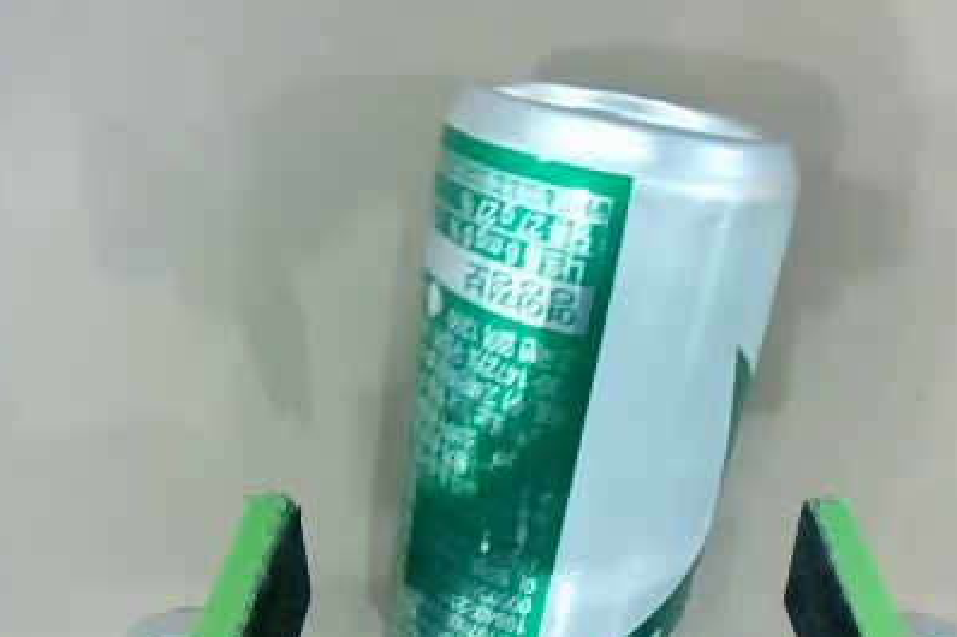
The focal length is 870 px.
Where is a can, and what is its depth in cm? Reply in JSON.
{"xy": [611, 227], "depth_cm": 10.2}
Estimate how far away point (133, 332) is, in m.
0.157
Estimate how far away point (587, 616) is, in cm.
11.9
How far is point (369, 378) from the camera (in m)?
0.162
